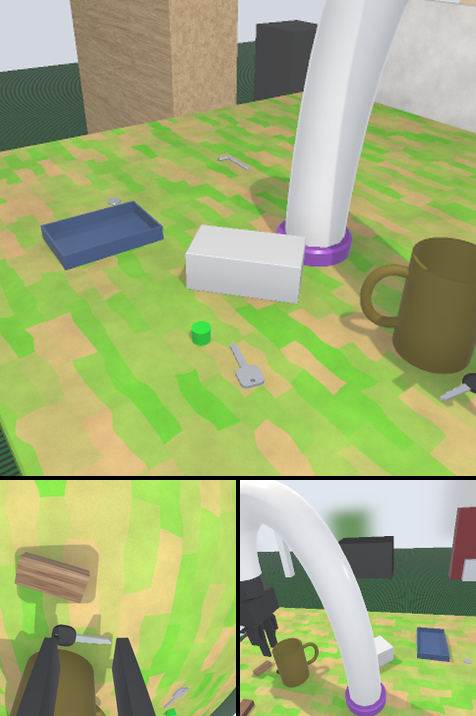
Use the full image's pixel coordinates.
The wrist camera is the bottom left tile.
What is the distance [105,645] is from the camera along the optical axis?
139mm

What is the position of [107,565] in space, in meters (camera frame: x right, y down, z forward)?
(-0.007, -0.022, 0.109)

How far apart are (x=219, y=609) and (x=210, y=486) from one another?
11.2 centimetres

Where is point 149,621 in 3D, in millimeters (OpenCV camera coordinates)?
(27, 20, 136)

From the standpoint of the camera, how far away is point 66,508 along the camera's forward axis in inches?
3.47

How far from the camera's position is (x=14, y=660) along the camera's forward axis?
5.15 inches

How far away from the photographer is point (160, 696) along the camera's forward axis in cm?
19.9

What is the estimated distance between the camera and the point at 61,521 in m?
0.09

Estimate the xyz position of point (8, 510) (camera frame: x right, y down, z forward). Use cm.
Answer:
(-6.8, -5.8, 7.9)

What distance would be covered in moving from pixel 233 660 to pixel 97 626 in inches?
8.86

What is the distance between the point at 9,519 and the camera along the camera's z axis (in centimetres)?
8.2

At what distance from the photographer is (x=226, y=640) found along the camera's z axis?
0.17 m

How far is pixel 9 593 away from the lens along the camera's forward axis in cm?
10.3

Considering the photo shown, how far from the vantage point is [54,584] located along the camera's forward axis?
0.311 ft
